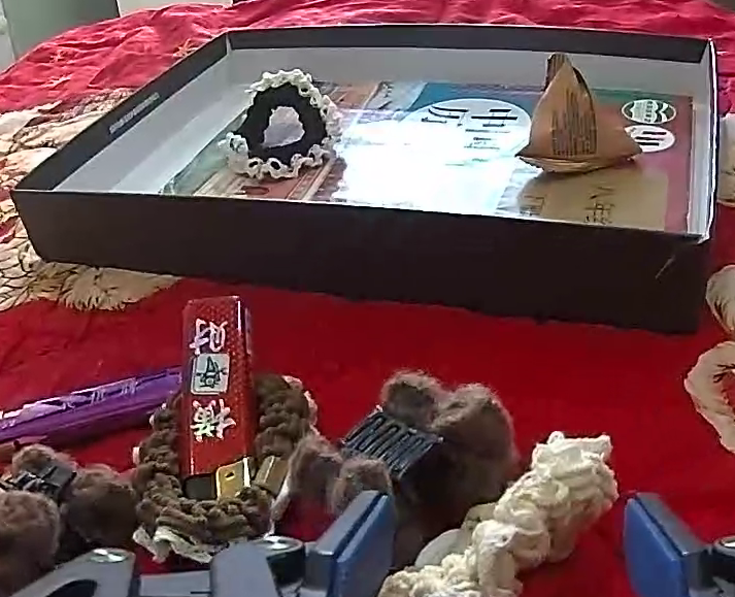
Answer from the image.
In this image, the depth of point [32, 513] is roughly 7.3 inches.
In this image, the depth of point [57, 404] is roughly 10.3 inches.
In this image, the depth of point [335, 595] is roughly 3.7 inches.
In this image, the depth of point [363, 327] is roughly 11.3 inches.
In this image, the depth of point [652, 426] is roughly 8.8 inches.
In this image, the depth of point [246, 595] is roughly 3.3 inches.
